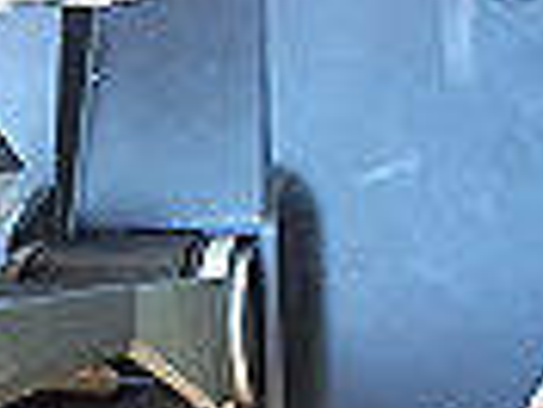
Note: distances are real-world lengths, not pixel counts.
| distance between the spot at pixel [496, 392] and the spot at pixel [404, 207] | 0.13 m |
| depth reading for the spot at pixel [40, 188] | 0.49 m |
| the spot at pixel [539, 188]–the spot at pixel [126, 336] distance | 0.29 m |
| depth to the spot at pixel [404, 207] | 0.41 m |
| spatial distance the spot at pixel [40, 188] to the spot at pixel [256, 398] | 0.27 m |
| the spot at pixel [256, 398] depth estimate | 0.37 m |
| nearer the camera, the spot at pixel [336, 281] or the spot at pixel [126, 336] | the spot at pixel [126, 336] |
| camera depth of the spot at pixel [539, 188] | 0.40 m |
